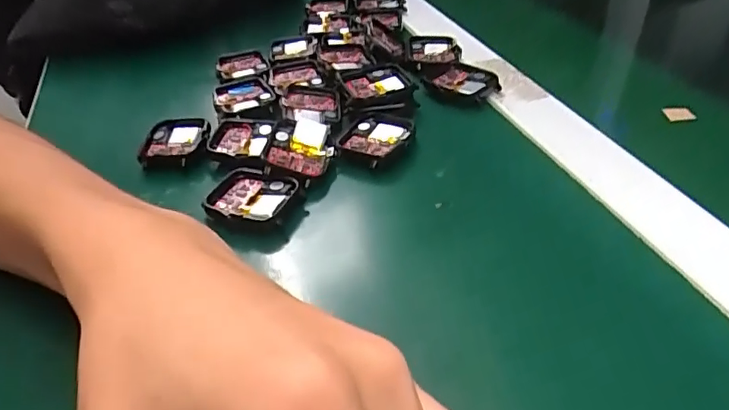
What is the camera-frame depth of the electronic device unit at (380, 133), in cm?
31.2
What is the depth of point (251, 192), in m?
0.273
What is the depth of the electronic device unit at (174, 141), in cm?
32.5
